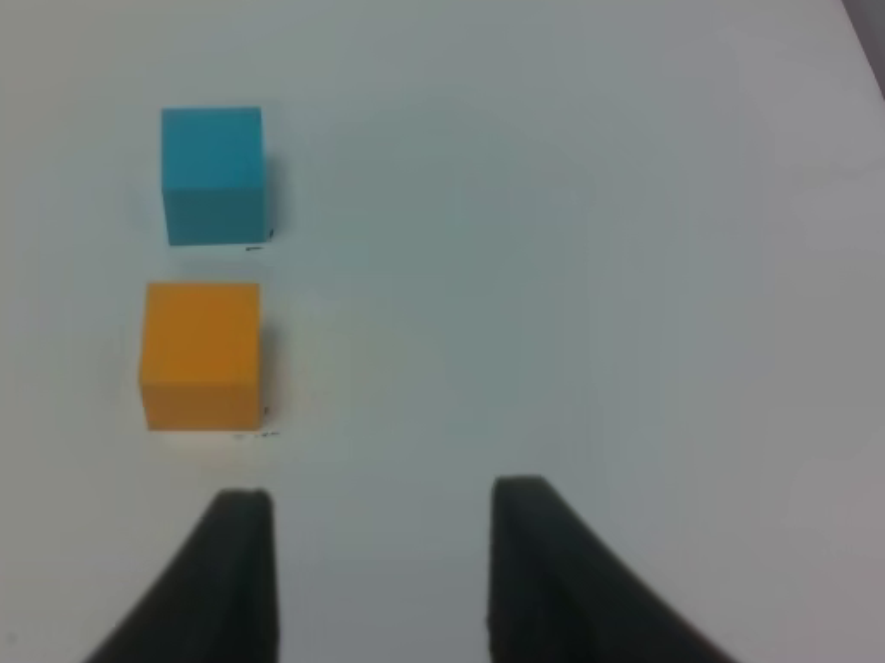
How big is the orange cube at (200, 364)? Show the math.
Actual size ≈ 5.3 cm
Endpoints: (200, 284), (200, 428)
Size in pixels = 428 - 284 = 144 px
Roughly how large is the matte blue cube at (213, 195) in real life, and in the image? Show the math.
Actual size ≈ 5.5 cm
Endpoints: (211, 109), (215, 243)
Size in pixels = √((215 - 211)² + (243 - 109)²) = 134 px
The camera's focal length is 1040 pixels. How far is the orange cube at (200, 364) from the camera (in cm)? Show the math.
Depth = focal length × actual size / size in pixels = 1040 × 5.3 / 144 = 38.3 cm
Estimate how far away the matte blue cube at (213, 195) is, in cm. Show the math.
Depth = focal length × actual size / size in pixels = 1040 × 5.5 / 134 = 42.7 cm
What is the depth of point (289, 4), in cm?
52.5
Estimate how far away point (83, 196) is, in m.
0.448
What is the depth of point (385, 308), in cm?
42.5
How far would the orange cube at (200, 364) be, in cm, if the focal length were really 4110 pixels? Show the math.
Depth = focal length × actual size / size in pixels = 4110 × 5.3 / 144 = 151.3 cm
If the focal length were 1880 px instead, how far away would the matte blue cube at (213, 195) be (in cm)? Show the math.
Depth = focal length × actual size / size in pixels = 1880 × 5.5 / 134 = 77.2 cm
